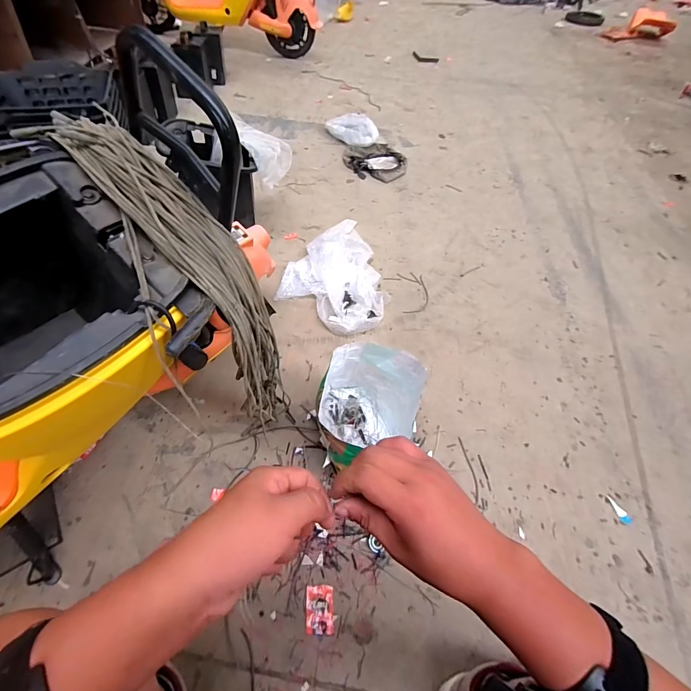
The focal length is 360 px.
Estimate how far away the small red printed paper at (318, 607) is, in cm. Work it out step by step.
Endpoints: (320, 584), (320, 636)
Physical size ≈ 9.6 cm
Size in pixels = 636 - 584 = 52 px
Distance from the camera = focal length × physical size / size in pixels = 360 × 9.6 / 52 = 66.5 cm
